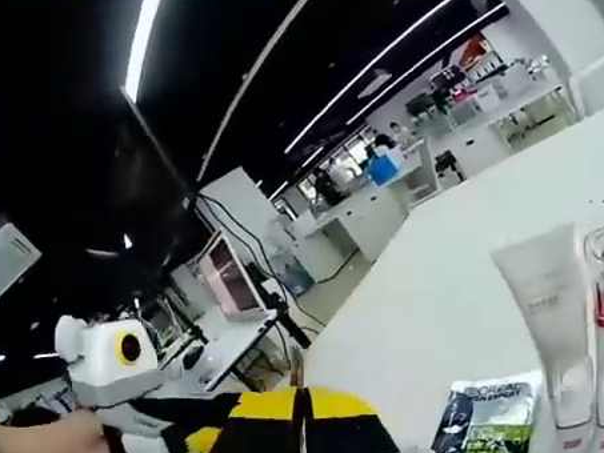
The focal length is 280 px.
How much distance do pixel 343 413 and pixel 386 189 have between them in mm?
2747

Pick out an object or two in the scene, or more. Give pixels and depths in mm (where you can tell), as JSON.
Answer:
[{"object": "white tube", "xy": [542, 293], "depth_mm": 123}, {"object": "dark pouch", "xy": [490, 436], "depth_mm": 167}, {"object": "gold foil sachet", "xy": [298, 368]}]

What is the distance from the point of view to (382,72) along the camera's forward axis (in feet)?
15.871

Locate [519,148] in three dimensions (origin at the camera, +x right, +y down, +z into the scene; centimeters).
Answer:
(275.4, -111.5, 271.0)

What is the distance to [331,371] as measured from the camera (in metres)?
0.505

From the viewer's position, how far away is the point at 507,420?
0.168 m

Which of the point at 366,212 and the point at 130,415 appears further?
the point at 366,212

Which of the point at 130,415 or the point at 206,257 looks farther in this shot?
the point at 206,257

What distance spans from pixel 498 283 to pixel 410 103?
5.021 meters

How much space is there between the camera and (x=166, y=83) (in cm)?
245.3

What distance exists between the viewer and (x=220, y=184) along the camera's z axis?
4864 millimetres

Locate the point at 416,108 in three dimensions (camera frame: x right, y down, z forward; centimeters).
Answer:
(203.5, -219.1, 446.8)

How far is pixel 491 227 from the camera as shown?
541mm

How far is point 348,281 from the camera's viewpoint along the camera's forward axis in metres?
3.205

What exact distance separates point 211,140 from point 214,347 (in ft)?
12.040

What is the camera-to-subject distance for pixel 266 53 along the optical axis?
2650 millimetres

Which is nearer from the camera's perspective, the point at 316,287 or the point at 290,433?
the point at 290,433

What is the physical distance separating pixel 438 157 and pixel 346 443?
2537 millimetres
